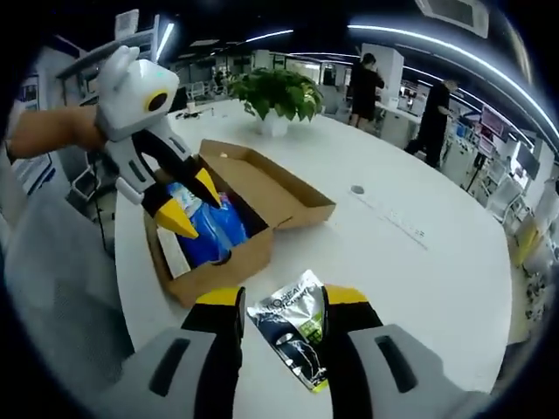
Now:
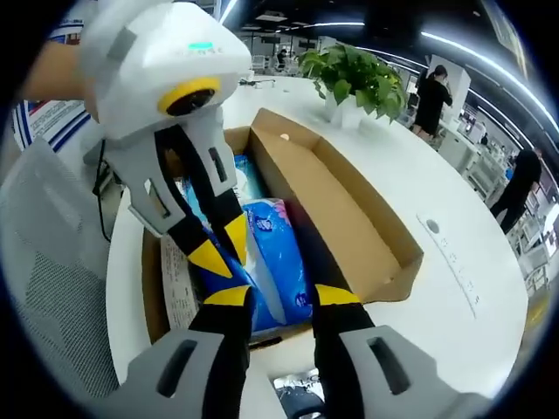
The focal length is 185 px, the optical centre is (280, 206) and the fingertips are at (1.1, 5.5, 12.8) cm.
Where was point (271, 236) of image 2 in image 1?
[221, 213]
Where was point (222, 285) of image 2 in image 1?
[194, 245]
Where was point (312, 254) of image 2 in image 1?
[248, 219]
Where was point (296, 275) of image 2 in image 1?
[241, 232]
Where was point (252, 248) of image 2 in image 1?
[210, 219]
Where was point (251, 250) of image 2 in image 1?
[210, 220]
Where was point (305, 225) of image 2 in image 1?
[239, 202]
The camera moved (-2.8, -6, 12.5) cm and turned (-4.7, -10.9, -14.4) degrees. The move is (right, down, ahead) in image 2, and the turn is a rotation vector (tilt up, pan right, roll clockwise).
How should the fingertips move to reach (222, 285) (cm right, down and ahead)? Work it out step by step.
In image 1: (194, 245)
Lens distortion: too large to triangulate
Depth by eye: about 13.9 cm
Right of the camera: about -4.8 cm
Down from the camera: about 6.6 cm
Offset = (right, down, depth) - fingertips = (-4.8, 6.6, 13.9) - (1.1, 5.5, 12.8) = (-5.9, 1.1, 1.1) cm
Between the fingers? no
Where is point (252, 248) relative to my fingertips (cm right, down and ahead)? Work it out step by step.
In image 1: (210, 219)
Lens distortion: small
With the camera's turn undone = (210, 219) rotated by (4.7, 10.9, 14.4) degrees = (248, 191)
Parallax in y = 191 - 248 = -57 px
Pixels from centre = 191 - 206 = -15 px
Depth = (focal length * move down - pixels from centre * move ahead) / parallax = (185 * (-6) - (-15) * 12.5) / (-57) = (-1110 - (-187.5)) / (-57) = -922.5 / (-57) = 16.2 cm
Right of the camera = (x - centre x) * depth / focal length = (252 - 280) * 16.2 / 185 = -2.5 cm
Down from the camera = (y - centre y) * depth / focal length = (248 - 206) * 16.2 / 185 = 3.7 cm
Offset = (right, down, depth) - fingertips = (-2.5, 3.7, 16.2) - (1.1, 5.5, 12.8) = (-3.6, -1.8, 3.4) cm
Between the fingers? no
